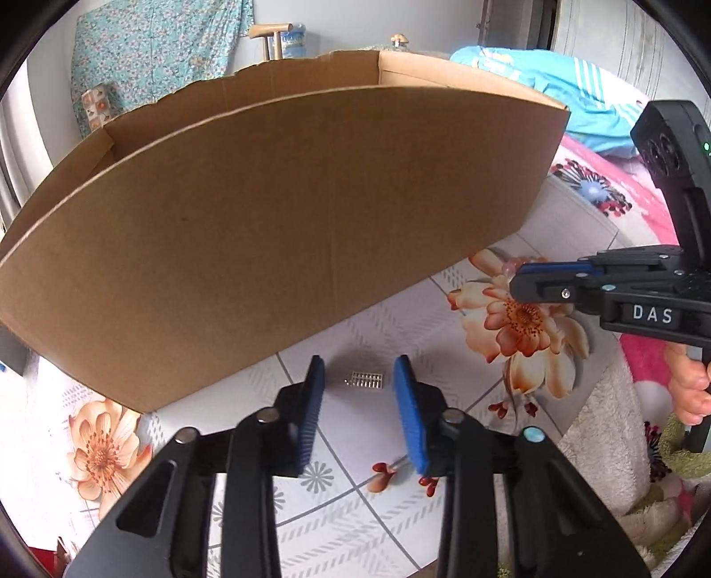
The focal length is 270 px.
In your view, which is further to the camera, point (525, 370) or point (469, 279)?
point (469, 279)

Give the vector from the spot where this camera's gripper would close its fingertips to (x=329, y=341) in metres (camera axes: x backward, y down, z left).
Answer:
(0.000, -0.014, 0.012)

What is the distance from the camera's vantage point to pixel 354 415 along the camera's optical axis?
0.363ft

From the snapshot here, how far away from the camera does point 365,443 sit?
4.07 inches

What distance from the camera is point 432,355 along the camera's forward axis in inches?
4.98

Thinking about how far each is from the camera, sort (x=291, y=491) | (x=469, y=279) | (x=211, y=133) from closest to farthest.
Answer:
(x=211, y=133), (x=291, y=491), (x=469, y=279)

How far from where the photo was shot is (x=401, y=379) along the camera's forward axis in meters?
0.103

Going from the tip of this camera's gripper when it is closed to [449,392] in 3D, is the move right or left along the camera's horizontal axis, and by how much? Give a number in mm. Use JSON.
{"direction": "right", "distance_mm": 43}

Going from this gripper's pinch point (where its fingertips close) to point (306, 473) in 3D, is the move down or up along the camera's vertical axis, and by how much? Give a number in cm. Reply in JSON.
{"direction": "down", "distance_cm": 3.7}

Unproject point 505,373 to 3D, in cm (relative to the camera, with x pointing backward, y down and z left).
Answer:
(-12.0, 3.7, -7.6)

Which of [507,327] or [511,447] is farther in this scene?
[507,327]

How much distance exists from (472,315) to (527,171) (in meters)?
0.090

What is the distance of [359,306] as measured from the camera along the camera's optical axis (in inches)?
5.26

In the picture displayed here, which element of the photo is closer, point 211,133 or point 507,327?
point 211,133

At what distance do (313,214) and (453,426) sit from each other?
7.3 cm

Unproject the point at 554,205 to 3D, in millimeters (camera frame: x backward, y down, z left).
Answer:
(-198, -90, -189)

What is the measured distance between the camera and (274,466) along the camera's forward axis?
0.065 m

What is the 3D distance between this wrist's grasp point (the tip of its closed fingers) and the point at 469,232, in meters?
0.095

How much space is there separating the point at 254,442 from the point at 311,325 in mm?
66

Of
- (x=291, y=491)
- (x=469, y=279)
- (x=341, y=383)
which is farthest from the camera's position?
(x=469, y=279)

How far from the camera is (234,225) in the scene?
62mm

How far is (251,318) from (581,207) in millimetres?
299

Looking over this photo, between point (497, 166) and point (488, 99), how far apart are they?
4.0 cm

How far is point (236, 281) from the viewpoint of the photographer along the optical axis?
0.253 feet

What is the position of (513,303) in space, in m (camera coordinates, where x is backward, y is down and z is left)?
(-0.144, 0.002, -0.094)

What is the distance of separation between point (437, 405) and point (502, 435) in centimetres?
2.5

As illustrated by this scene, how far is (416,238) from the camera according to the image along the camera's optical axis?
0.113 meters
